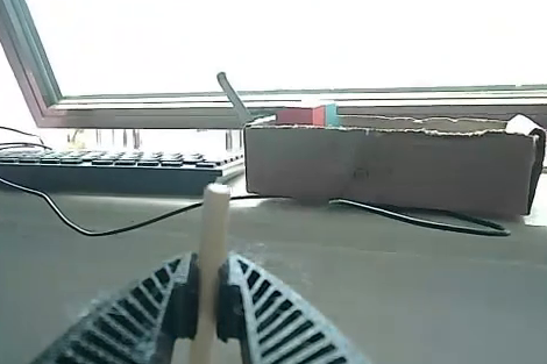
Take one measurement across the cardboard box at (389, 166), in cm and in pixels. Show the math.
True span ≈ 18.5 cm
Opposite edges: (247, 166), (541, 166)
Span in pixels = 541 − 247 = 294 px
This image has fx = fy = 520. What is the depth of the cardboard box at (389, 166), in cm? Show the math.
Distance = focal length × true span ÷ span in pixels = 520 × 18.5 ÷ 294 = 32.7 cm
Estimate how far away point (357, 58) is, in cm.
72.1
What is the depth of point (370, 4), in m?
0.681
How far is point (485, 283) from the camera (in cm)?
34.1
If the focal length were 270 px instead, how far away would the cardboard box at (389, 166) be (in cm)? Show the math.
Distance = focal length × true span ÷ span in pixels = 270 × 18.5 ÷ 294 = 17.0 cm
